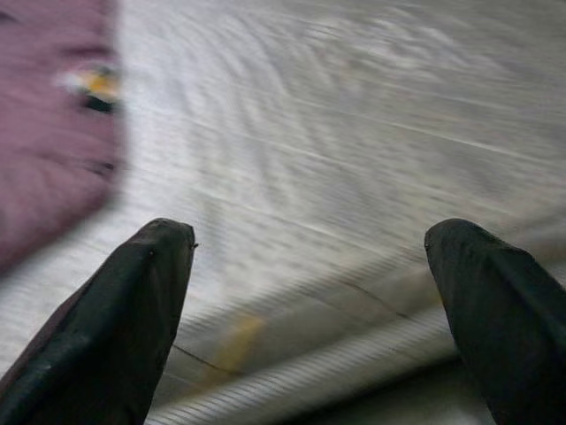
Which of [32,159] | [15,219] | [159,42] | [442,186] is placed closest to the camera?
[15,219]

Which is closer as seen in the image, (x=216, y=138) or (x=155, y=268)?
(x=155, y=268)

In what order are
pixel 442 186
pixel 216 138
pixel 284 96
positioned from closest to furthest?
pixel 442 186 < pixel 216 138 < pixel 284 96

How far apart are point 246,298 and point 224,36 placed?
1.684ft

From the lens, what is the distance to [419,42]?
2.052ft

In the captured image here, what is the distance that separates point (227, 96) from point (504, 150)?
0.34m

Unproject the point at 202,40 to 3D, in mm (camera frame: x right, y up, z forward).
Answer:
(-142, 288, 612)

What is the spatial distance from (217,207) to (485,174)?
0.28 m

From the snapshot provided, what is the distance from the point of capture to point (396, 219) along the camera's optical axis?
33.1 centimetres

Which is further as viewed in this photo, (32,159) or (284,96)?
(284,96)

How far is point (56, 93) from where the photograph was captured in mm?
433

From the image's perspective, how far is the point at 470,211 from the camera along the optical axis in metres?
0.34

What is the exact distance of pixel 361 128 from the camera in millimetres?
433

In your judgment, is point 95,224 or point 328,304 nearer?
point 328,304

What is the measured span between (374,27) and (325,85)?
0.828 ft

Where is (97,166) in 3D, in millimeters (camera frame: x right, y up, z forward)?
(-176, 40, 336)

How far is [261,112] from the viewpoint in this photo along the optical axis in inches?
17.95

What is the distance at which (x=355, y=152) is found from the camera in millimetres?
400

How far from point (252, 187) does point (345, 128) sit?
0.485ft

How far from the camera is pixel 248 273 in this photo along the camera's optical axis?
0.29 m

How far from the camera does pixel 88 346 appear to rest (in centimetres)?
5.4

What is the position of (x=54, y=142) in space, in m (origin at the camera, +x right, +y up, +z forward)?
(-0.231, 0.066, 0.357)

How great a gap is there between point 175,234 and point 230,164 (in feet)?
0.99
